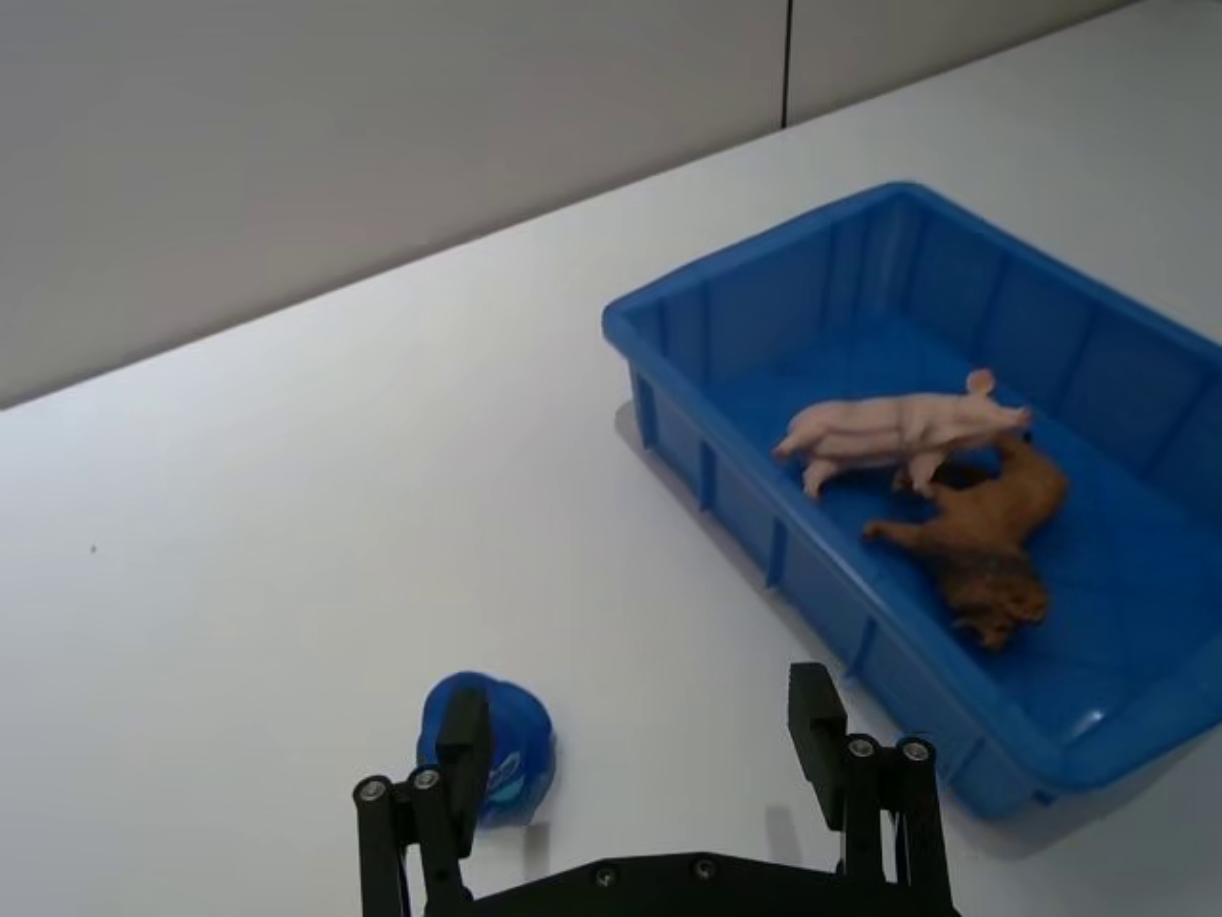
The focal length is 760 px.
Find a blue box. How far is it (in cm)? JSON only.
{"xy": [888, 291], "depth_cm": 39.7}
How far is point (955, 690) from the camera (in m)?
0.201
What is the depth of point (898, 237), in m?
0.375
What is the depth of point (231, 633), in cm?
31.5
